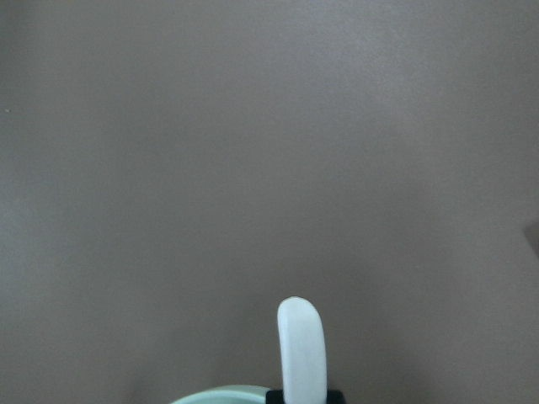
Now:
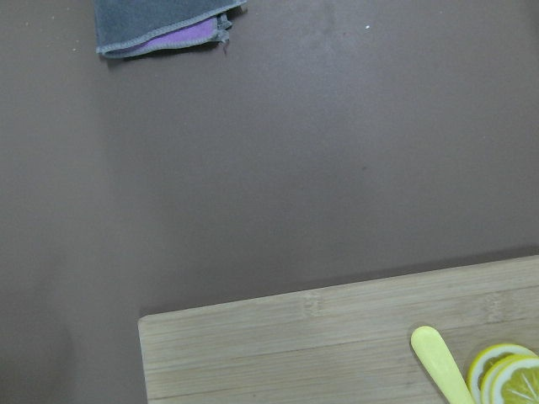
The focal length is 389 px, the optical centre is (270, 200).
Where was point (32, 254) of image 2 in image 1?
[309, 209]
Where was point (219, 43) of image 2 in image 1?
out of view
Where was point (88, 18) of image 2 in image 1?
out of view
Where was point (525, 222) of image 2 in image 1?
out of view
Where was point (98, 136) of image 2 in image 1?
[347, 24]
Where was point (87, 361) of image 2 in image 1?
[454, 335]
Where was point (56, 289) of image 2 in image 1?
[364, 244]
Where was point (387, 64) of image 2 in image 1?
out of view
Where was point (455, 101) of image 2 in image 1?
out of view
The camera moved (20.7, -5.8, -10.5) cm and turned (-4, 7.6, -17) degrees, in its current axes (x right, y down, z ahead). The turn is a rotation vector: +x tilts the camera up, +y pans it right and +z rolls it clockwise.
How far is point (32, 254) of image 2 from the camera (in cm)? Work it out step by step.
Same point in image 1: (309, 209)
Lens distortion: small
With the camera's turn undone = (309, 209) rotated by (4, -7.6, 17) degrees = (258, 186)
Disparity in x = 258 - 32 = 226 px
Pixels from centre = 258 - 270 = -12 px
Depth = (focal length * move right - pixels from centre * move ahead) / disparity = (389 * 20.7 - (-12) * (-10.5)) / 226 = (8052.3 - 126) / 226 = 7926.3 / 226 = 35.1 cm
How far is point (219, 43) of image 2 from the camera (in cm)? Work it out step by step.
Same point in image 1: out of view, so can't triangulate
Estimated depth ≈ 35.1 cm
